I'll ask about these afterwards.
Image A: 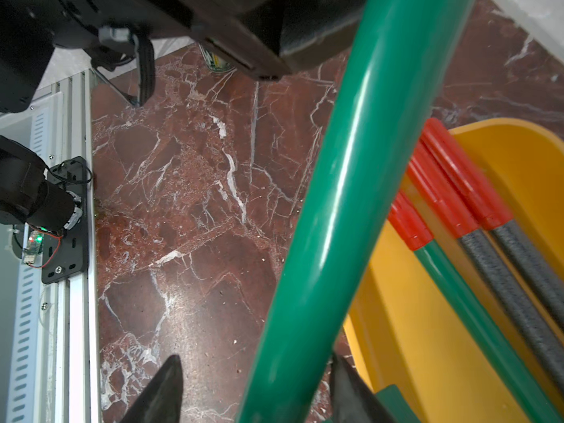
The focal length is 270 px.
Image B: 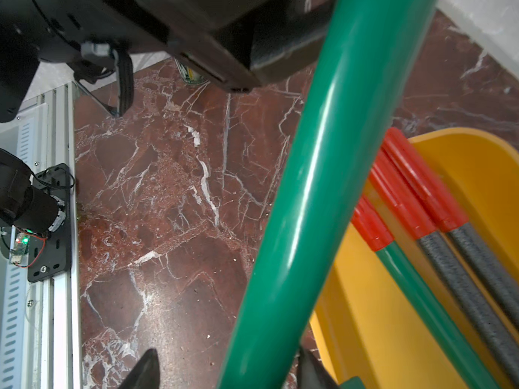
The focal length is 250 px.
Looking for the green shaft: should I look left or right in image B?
right
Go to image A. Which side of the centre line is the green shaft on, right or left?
right
